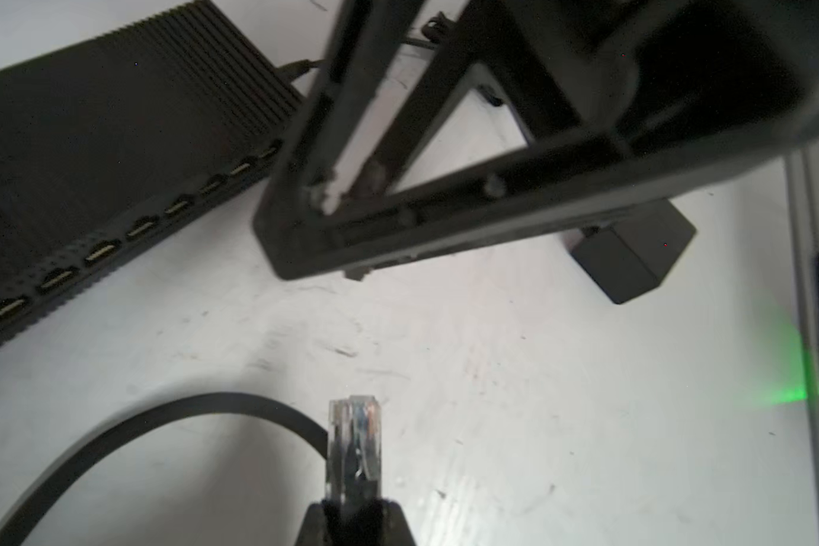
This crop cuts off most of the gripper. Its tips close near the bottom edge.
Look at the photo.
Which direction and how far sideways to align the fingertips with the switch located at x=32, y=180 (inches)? Left 3.7 inches.
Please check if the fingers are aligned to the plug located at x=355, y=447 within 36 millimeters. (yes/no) Yes.
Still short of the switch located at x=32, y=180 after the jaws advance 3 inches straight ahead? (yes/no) No.
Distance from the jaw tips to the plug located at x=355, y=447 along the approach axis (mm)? Approx. 8 millimeters.
